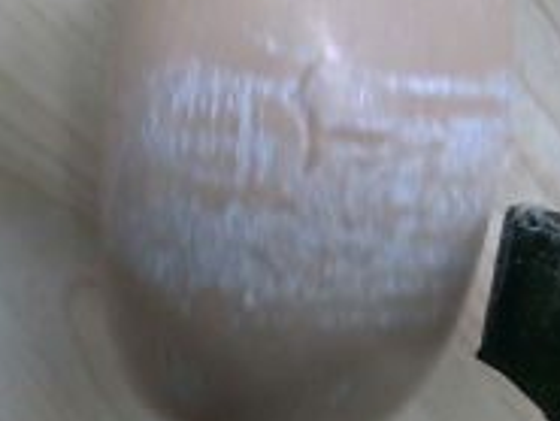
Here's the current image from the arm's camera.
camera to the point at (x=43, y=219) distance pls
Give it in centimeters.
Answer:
10.4
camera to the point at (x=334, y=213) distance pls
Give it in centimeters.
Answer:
7.5
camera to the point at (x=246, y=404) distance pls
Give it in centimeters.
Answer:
8.1
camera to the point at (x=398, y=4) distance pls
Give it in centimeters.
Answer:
7.5
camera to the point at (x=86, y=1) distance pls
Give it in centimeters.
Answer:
9.8
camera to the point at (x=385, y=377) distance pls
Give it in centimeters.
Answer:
8.3
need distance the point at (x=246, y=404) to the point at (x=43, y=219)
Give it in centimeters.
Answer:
4.7
